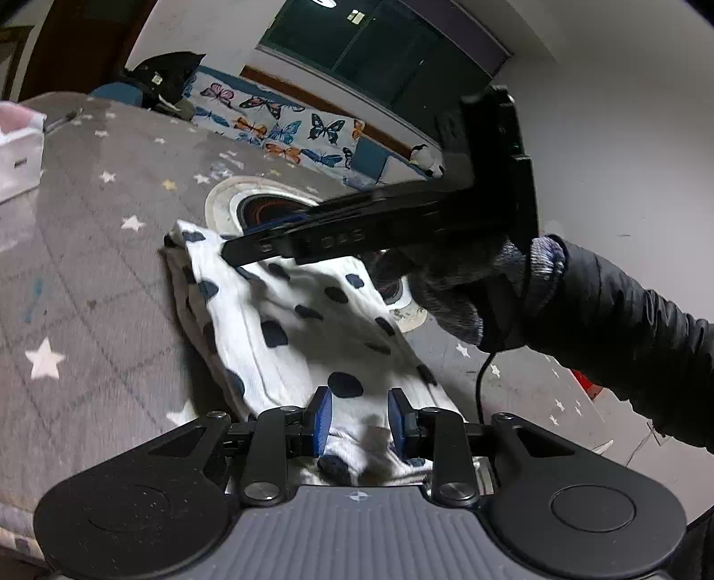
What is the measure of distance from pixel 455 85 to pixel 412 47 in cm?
66.0

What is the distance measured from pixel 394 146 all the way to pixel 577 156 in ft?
5.023

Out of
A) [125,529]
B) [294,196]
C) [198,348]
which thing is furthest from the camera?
[294,196]

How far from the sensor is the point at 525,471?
5.8 centimetres

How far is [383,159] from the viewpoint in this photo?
7.729ft

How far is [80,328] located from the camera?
145 millimetres

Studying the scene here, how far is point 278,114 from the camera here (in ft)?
6.098

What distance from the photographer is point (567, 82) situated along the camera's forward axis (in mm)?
2154

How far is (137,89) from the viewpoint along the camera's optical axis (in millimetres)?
1117

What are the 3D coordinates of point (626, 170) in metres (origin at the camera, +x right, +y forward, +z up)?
(1.873, 1.647, 0.883)

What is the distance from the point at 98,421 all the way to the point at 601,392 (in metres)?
2.203

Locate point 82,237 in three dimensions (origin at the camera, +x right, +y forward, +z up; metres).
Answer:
(-0.215, 0.194, 0.046)

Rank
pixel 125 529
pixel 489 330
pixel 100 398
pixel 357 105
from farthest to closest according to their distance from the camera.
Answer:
pixel 357 105 → pixel 489 330 → pixel 100 398 → pixel 125 529

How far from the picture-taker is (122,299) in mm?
182

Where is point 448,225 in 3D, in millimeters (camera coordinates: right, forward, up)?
(49, 175, 35)

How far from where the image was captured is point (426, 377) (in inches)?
9.54

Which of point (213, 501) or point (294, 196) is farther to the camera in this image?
point (294, 196)

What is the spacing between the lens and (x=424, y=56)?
8.858ft

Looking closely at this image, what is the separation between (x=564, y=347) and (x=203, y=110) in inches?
81.44

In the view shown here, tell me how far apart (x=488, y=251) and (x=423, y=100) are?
11.464 feet

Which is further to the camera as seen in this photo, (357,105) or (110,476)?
(357,105)

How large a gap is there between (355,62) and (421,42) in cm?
70.8

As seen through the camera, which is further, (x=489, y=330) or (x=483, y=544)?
(x=489, y=330)
